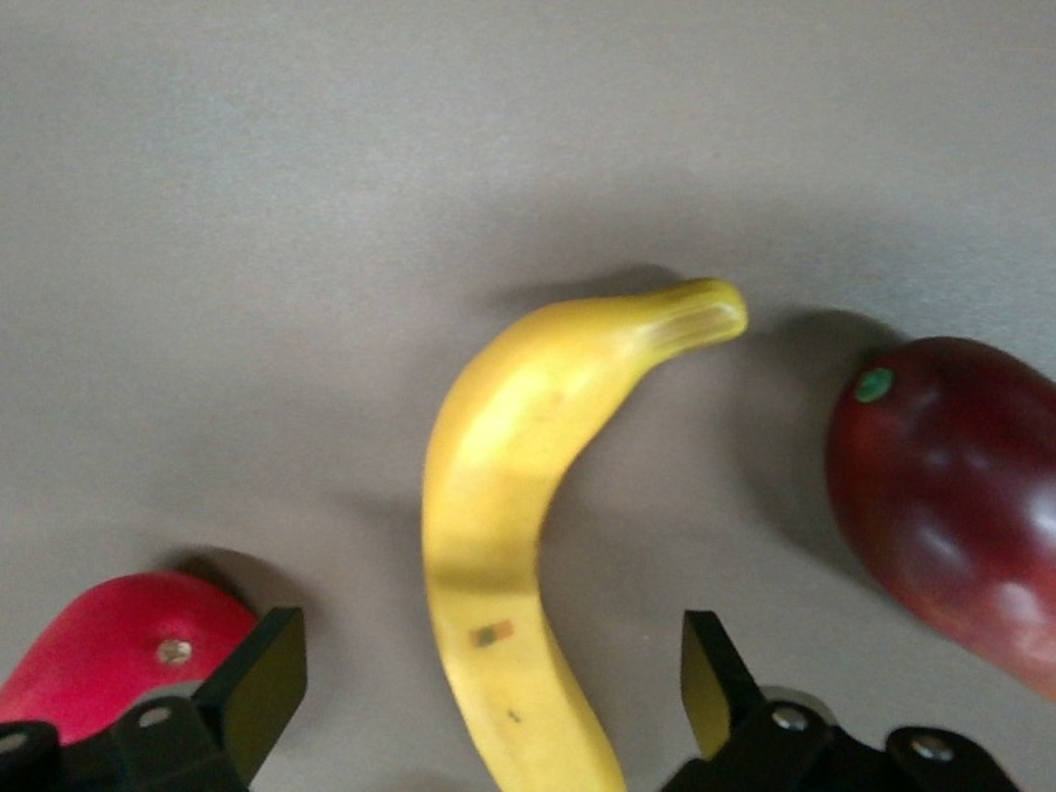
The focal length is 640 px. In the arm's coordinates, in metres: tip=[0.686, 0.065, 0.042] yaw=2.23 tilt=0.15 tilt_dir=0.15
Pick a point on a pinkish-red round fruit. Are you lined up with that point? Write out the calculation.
Pinkish-red round fruit: pixel (99, 652)
Going straight down, the gripper lands at: (497, 626)
Gap right in the picture: about -0.104 m
Gap up in the picture: about -0.002 m
Picture right, in the arm's axes = (cos(yaw), sin(yaw)) = (cos(2.23), sin(2.23)) = (-0.612, 0.790)
Picture up, in the arm's axes = (-sin(yaw), cos(yaw)) = (-0.790, -0.612)
Move = gap right * picture right + gap up * picture up = -0.104 * (-0.612, 0.790) + (-0.002) * (-0.790, -0.612) = (0.065, -0.081) m
New position = tip + move = (0.686, 0.065) + (0.065, -0.081) = (0.751, -0.016) m
Distance to move = sqrt(0.065^2 + (-0.081)^2) = 0.104 m
Lined up (within 0.02 m)? 0.104 >= 0.02, so no
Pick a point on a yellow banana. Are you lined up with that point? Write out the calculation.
Yellow banana: pixel (504, 528)
Going straight down, the gripper lands at: (497, 626)
Gap right in the picture: about 0.002 m
Gap up in the picture: about 0.027 m
Picture right, in the arm's axes = (cos(yaw), sin(yaw)) = (cos(2.23), sin(2.23)) = (-0.612, 0.790)
Picture up, in the arm's axes = (-sin(yaw), cos(yaw)) = (-0.790, -0.612)
Move = gap right * picture right + gap up * picture up = 0.002 * (-0.612, 0.790) + 0.027 * (-0.790, -0.612) = (-0.023, -0.015) m
New position = tip + move = (0.686, 0.065) + (-0.023, -0.015) = (0.663, 0.050) m
Distance to move = sqrt((-0.023)^2 + (-0.015)^2) = 0.027 m
Lined up (within 0.02 m)? 0.027 >= 0.02, so no
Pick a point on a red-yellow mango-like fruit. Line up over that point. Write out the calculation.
Red-yellow mango-like fruit: pixel (957, 495)
Going straight down, the gripper lands at: (497, 626)
Gap right in the picture: about 0.105 m
Gap up in the picture: about 0.044 m
Picture right, in the arm's axes = (cos(yaw), sin(yaw)) = (cos(2.23), sin(2.23)) = (-0.612, 0.790)
Picture up, in the arm's axes = (-sin(yaw), cos(yaw)) = (-0.790, -0.612)
Move = gap right * picture right + gap up * picture up = 0.105 * (-0.612, 0.790) + 0.044 * (-0.790, -0.612) = (-0.099, 0.056) m
New position = tip + move = (0.686, 0.065) + (-0.099, 0.056) = (0.587, 0.121) m
Distance to move = sqrt((-0.099)^2 + 0.056^2) = 0.114 m
Lined up to begin with (within 0.02 m)? 0.114 >= 0.02, so no
